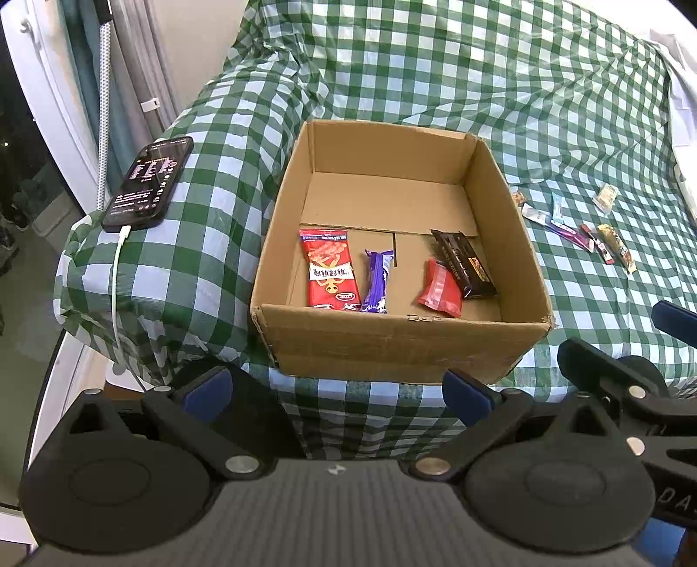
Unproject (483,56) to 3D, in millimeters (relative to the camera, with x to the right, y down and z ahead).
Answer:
(332, -538, 546)

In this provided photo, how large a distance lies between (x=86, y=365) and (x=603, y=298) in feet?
4.474

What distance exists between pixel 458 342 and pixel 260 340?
0.225 m

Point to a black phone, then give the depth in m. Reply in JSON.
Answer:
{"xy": [148, 183], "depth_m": 0.300}

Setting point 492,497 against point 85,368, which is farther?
point 85,368

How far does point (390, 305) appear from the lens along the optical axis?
1.266 ft

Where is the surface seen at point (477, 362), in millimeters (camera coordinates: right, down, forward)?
(145, 75, 311)

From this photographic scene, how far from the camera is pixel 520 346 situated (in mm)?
281

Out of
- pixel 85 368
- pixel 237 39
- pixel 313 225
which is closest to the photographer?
pixel 313 225

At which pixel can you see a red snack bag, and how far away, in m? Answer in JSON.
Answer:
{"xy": [329, 268], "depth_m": 0.402}

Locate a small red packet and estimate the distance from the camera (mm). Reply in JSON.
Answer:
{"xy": [441, 289], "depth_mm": 377}

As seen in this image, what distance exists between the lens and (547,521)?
36mm

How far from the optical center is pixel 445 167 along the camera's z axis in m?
0.493

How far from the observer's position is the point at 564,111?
552 millimetres

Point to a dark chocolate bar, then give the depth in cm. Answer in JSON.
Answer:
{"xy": [464, 264], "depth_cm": 39.2}

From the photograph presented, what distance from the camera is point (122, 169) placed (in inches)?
27.91

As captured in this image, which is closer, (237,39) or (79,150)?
(237,39)

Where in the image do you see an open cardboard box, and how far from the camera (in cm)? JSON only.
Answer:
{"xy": [392, 345], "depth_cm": 29.1}

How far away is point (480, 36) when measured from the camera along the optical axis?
516 millimetres

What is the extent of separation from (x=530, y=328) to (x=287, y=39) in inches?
29.38

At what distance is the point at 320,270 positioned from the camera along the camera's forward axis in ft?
1.307

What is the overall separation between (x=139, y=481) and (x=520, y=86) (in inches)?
33.12

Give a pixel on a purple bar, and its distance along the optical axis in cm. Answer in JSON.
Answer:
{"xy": [378, 281], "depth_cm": 36.8}
